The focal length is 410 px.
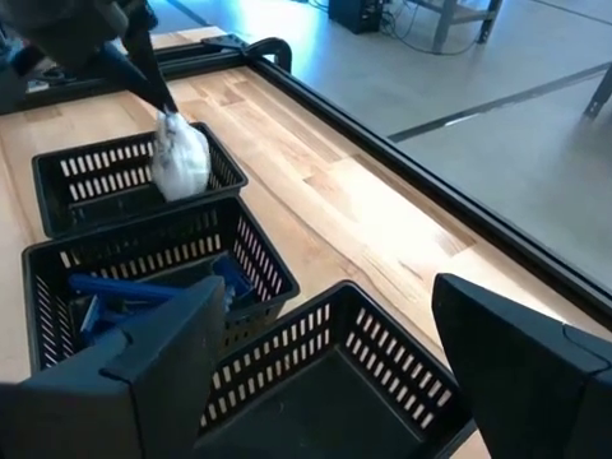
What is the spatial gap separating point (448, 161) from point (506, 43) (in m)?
2.014

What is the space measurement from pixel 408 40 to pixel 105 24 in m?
3.449

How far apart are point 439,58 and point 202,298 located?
3.381m

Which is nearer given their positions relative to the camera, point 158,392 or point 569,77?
point 158,392

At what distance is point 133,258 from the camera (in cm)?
31.7

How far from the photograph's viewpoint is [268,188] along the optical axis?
0.428m

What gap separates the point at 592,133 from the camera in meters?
2.369

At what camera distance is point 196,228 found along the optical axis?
0.330 m

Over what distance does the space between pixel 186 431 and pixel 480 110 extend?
2.734m

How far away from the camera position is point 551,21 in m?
3.943

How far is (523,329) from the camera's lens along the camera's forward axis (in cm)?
7.3

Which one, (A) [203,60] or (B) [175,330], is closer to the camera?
(B) [175,330]

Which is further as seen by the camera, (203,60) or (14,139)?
(203,60)

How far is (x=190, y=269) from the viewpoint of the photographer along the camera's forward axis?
336 mm

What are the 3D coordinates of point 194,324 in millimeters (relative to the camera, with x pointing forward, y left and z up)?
(82, 22, -19)

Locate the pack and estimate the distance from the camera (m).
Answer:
(182, 158), 0.341 m

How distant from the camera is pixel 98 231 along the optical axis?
29.0 centimetres

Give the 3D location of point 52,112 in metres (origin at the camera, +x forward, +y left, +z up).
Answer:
(0.504, 0.313, 0.144)
